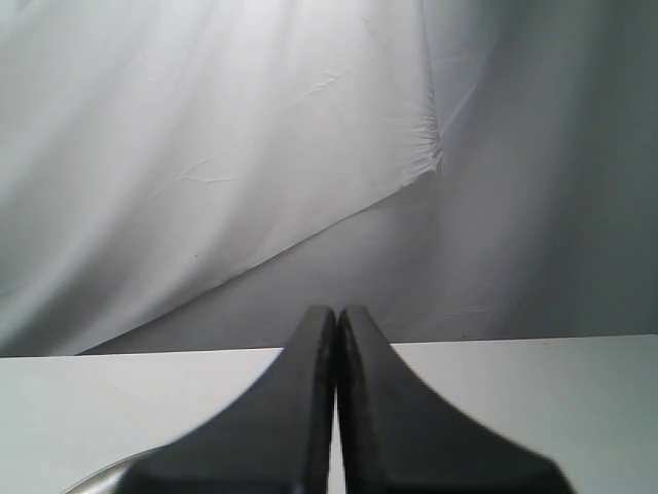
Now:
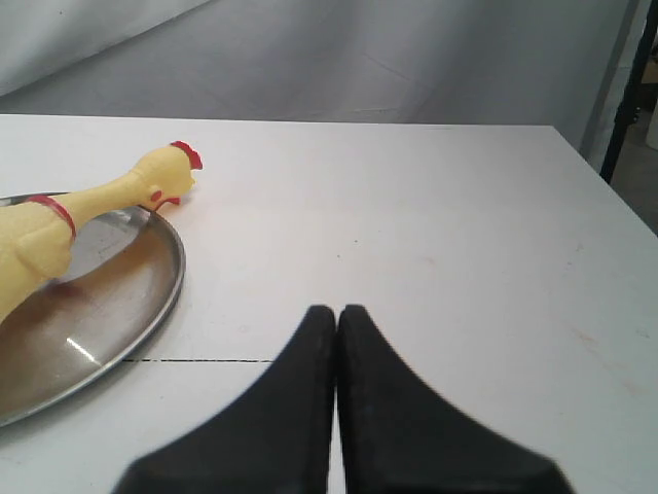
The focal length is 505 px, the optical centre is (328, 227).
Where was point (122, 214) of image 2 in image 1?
hidden
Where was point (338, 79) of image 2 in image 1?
[430, 288]
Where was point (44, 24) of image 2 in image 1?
[183, 265]
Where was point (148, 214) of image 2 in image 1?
hidden
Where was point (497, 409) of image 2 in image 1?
out of view
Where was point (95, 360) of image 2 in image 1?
out of view
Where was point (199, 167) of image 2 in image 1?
hidden
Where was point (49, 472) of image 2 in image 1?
out of view
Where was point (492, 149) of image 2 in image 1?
[595, 367]
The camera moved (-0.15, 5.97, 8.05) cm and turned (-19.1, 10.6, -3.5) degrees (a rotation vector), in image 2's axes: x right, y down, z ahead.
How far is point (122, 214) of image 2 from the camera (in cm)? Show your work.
Same point in image 1: hidden, so can't triangulate
Depth ≈ 46.1 cm
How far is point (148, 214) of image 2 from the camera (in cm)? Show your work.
Same point in image 1: hidden, so can't triangulate
Depth ≈ 45.1 cm
